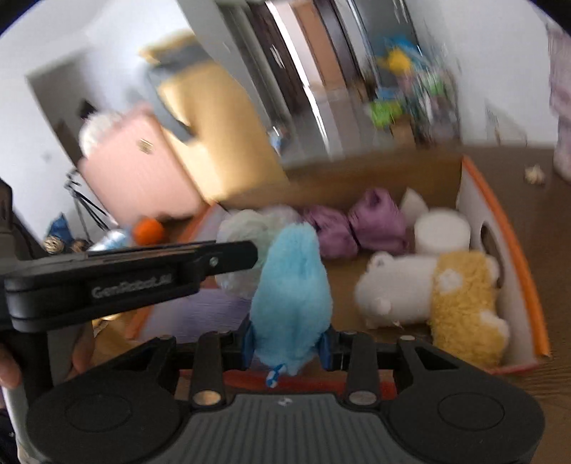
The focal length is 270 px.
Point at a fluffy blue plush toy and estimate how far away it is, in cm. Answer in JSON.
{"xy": [292, 303], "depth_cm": 11.3}
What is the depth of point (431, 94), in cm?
133.6
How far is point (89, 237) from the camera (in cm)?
209.6
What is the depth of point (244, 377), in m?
0.15
